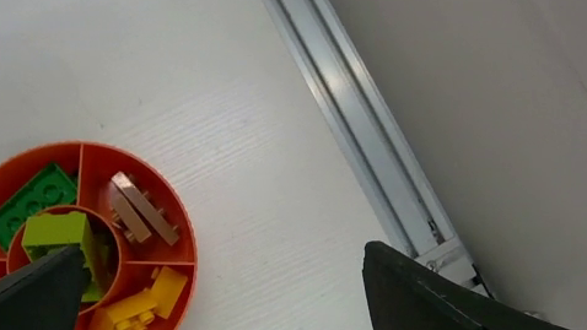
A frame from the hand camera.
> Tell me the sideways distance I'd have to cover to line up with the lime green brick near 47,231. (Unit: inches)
Left by 3.8in
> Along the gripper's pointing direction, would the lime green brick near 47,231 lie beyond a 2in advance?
Yes
